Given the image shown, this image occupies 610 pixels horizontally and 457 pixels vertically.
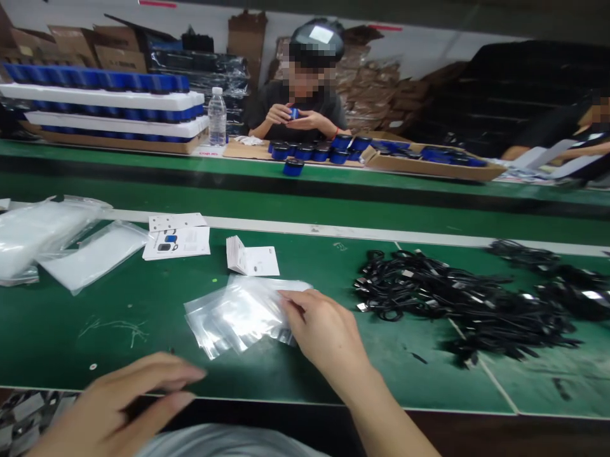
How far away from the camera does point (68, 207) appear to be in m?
0.236

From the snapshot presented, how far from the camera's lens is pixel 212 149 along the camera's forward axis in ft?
2.282

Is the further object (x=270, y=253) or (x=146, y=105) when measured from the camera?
(x=146, y=105)

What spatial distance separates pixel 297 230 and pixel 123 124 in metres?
0.705

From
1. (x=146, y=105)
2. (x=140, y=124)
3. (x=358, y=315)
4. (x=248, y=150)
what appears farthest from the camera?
(x=248, y=150)

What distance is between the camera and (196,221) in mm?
349

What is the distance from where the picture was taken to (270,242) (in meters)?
0.375

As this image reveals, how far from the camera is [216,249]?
0.324m

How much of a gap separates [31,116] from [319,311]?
105.0 centimetres

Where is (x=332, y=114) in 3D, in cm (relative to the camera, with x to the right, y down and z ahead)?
(10.6, -64.5, 91.8)

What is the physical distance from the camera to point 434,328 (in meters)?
0.343

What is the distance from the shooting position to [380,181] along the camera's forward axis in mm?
781

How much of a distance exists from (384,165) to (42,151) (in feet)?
3.822

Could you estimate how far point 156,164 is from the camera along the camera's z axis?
58.5 cm

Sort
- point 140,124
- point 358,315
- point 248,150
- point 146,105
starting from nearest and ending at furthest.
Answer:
point 358,315 → point 146,105 → point 140,124 → point 248,150

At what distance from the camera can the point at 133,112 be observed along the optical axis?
49.7 cm

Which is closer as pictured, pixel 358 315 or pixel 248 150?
pixel 358 315

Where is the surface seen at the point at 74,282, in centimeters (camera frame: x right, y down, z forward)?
(-30.9, 10.1, 19.4)

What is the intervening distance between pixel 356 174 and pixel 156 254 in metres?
0.723

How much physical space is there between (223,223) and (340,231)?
0.249 m

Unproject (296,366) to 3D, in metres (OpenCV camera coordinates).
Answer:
(-0.011, 0.213, 0.238)

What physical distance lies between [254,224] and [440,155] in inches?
35.36

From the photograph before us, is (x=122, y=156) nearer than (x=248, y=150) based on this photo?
Yes
